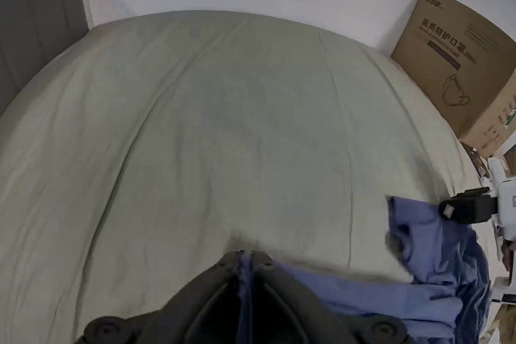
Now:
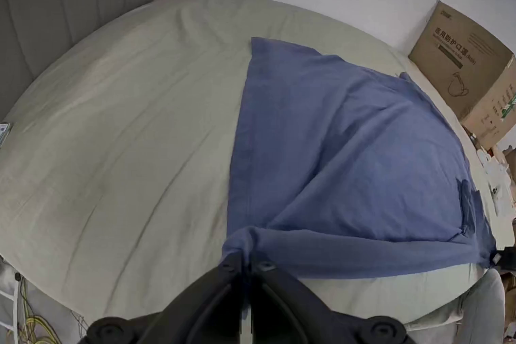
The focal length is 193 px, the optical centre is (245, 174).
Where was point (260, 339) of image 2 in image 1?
on the gripper
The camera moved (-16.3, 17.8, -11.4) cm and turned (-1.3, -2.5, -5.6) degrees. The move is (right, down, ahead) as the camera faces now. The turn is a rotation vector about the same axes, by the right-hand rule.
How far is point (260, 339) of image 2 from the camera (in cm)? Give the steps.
Match in image 1: it moves with the camera, so can't triangulate
Estimated depth ≈ 7.5 cm
